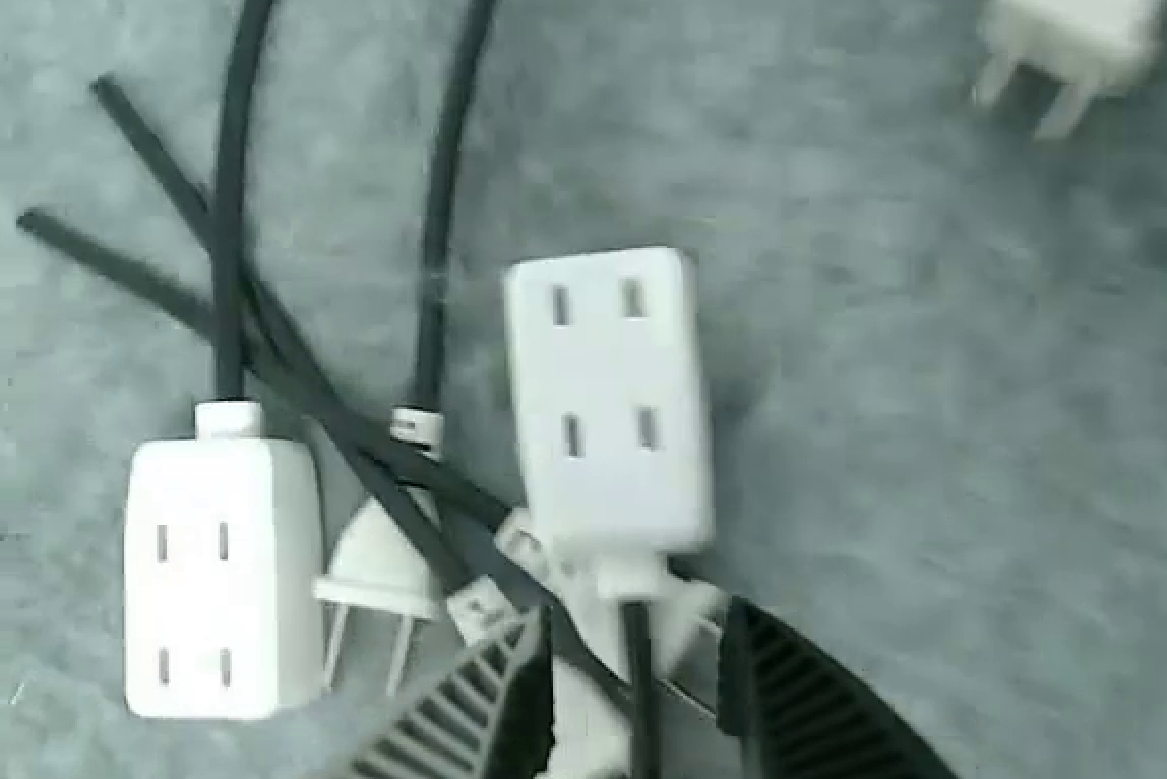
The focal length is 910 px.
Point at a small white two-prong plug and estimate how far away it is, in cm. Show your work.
Location: (1090, 37)
Opposite edges: (987, 64), (1149, 64)
Apparent span = 1149 − 987 = 162 px
Real span ≈ 2.6 cm
Distance = focal length × real span / apparent span = 910 × 2.6 / 162 = 14.6 cm
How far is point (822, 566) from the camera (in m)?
0.164
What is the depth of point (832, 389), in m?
0.166
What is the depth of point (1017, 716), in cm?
15.6
